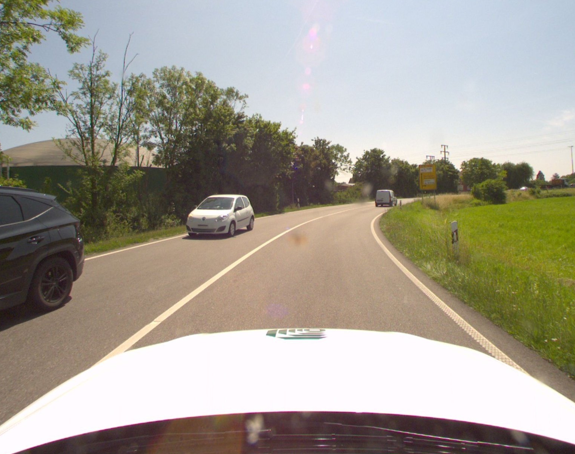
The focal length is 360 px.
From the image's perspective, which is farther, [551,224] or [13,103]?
[551,224]

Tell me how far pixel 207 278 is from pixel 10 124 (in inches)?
318

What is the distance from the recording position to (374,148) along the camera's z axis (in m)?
60.7

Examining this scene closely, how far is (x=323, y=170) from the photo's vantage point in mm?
43216

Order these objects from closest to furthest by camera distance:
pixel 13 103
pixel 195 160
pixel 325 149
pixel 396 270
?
pixel 396 270 < pixel 13 103 < pixel 195 160 < pixel 325 149

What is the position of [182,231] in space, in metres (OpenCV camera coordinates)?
(-4.20, 0.14, 14.67)

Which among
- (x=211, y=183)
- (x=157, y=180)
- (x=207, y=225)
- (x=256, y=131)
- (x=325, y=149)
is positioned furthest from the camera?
(x=325, y=149)

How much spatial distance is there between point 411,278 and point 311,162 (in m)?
33.5

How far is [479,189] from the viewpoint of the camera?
5986 cm

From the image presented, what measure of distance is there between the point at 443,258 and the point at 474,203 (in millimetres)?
55517

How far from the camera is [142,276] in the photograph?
271 inches

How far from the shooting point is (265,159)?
90.1ft

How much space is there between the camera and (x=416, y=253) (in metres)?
8.78

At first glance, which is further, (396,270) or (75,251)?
(396,270)

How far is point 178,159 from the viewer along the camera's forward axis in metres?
18.7

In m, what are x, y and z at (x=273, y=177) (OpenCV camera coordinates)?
(-1.26, -4.31, 31.63)

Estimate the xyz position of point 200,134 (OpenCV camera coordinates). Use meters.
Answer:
(-5.12, -5.38, 21.04)

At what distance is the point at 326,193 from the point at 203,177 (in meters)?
27.3

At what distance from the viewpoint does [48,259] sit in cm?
479

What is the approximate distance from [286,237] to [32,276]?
29.3ft

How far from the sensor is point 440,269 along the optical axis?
6881 mm

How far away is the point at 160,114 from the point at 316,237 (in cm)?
1092

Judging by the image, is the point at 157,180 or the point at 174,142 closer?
the point at 174,142
